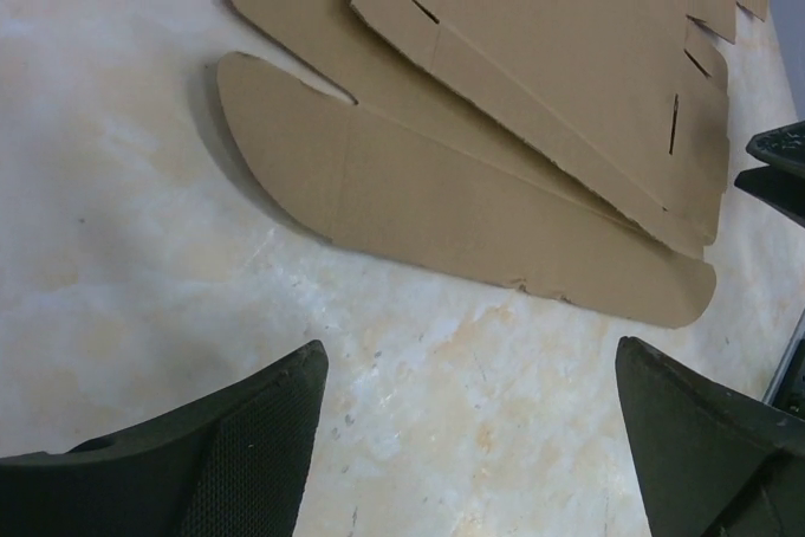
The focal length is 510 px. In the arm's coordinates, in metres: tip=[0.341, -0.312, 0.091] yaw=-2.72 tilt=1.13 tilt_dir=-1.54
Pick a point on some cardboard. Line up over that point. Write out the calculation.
Cardboard: at (408, 201)
Spot straight below the gripper: (359, 349)
Gap right in the image ~ 0.019 m
Gap up in the image ~ 0.064 m
Image right, in the arm's axes = (cos(yaw), sin(yaw)) = (cos(-2.72), sin(-2.72)) = (-0.912, -0.409)
Image up, in the arm's axes = (-sin(yaw), cos(yaw)) = (0.409, -0.912)
Move = gap right * image right + gap up * image up = 0.019 * (-0.912, -0.409) + 0.064 * (0.409, -0.912) = (0.009, -0.066) m
Goal = tip + move = (0.341, -0.312) + (0.009, -0.066) = (0.350, -0.378) m
Distance to move = sqrt(0.009**2 + (-0.066)**2) = 0.067 m
Lined up to begin with (within 0.02 m)? 0.067 >= 0.02, so no
